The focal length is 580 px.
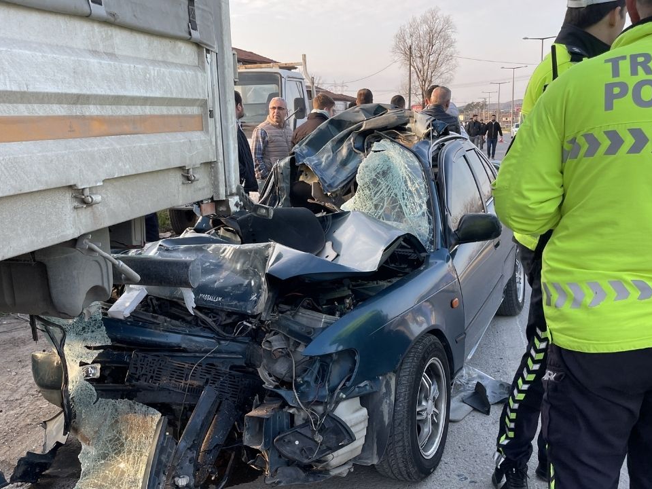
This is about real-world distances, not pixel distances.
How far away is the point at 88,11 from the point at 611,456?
7.14 ft

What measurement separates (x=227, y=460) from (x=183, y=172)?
4.41ft

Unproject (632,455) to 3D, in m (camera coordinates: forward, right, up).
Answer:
(1.96, 1.00, -0.69)

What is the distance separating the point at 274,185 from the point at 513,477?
2.60m

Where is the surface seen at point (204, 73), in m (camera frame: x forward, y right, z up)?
(2.62, -0.55, 0.78)

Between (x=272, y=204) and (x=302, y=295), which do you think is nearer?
(x=302, y=295)

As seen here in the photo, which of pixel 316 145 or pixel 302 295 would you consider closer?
pixel 302 295

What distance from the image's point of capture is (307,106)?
11.0 meters

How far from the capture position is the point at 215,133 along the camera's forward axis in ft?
8.83

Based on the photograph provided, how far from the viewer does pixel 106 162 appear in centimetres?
195

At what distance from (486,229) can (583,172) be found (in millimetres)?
1491

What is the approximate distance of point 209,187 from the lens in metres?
2.71

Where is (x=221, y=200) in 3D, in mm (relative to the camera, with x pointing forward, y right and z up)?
(2814, -508, 216)

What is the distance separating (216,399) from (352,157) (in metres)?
2.12

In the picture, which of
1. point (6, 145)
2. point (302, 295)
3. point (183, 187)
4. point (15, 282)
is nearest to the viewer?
point (6, 145)

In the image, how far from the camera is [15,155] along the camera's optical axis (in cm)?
159

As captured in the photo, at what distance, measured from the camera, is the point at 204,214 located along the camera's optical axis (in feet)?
9.13

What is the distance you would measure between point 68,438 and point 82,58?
7.81 feet

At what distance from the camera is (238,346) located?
2.66 m

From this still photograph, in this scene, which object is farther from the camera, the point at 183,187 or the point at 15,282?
the point at 183,187

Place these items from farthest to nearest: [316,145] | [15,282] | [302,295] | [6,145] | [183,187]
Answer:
[316,145]
[302,295]
[183,187]
[15,282]
[6,145]

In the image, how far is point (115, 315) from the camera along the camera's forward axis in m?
2.63

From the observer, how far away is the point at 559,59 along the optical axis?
255 centimetres
